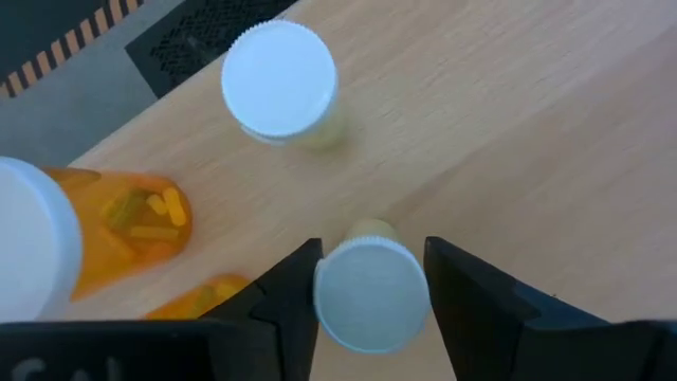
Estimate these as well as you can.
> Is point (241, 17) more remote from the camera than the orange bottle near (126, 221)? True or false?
True.
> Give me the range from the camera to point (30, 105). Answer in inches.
47.0 in.
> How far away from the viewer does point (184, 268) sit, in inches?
5.7 in.
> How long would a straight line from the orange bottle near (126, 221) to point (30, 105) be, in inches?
60.3 in.
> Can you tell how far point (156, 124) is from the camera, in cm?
14.2 cm.
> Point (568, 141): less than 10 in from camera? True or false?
True.
